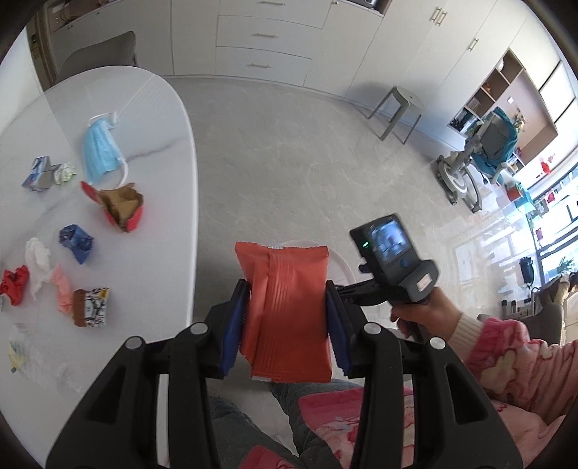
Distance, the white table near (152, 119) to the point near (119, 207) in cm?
Approx. 20.2 centimeters
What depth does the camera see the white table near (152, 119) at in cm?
Approx. 30.1 centimeters
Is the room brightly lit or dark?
Bright
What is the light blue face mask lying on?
The white table
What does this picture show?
A black gripper holds a reddish-orange wrapper beside a white table scattered with crumpled wrappers and a blue face mask, while a person nearby holds a black device.
